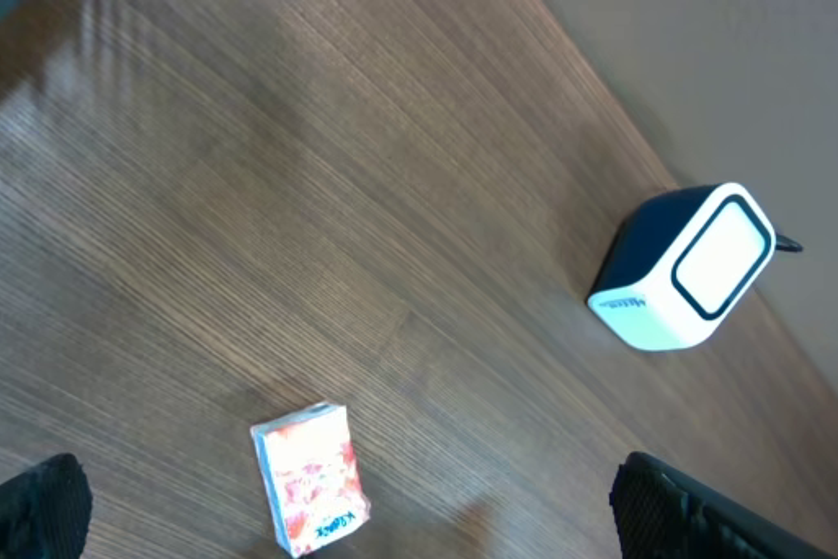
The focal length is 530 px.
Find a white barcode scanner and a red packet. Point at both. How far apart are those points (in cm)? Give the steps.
White barcode scanner: at (696, 244), depth: about 39.1 cm
Red packet: at (304, 447), depth: about 29.2 cm
Offset across the image: about 30.7 cm
Depth offset = 39.1 - 29.2 = 9.9 cm
Straight-line distance = sqrt(offset across the image^2 + depth offset^2) = sqrt(30.7^2 + 9.9^2) = 32.3 cm
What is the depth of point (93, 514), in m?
0.271
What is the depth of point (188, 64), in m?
0.301
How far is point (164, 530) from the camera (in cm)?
28.6
